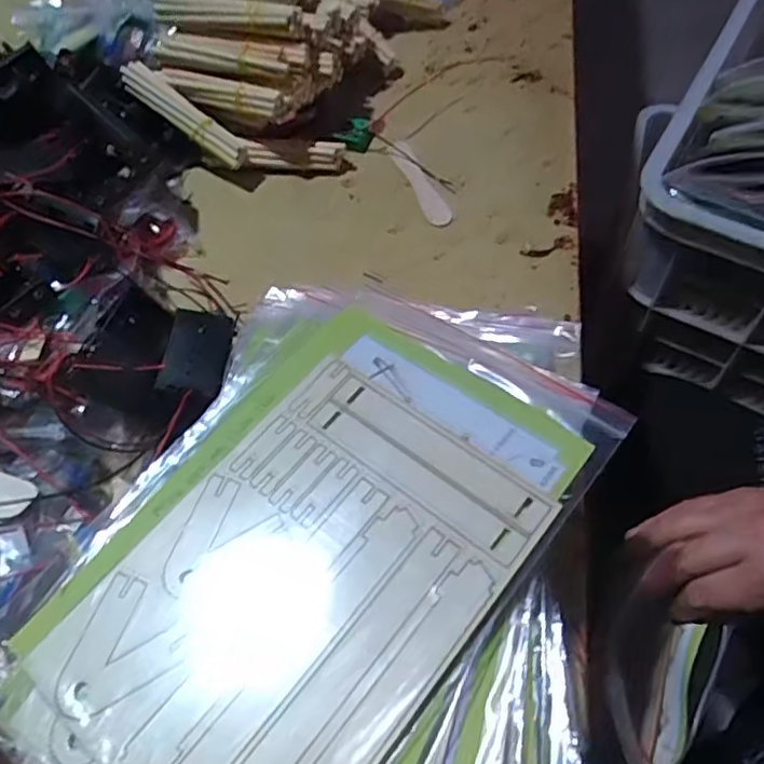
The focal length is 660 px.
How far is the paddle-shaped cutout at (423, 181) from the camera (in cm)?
46.9
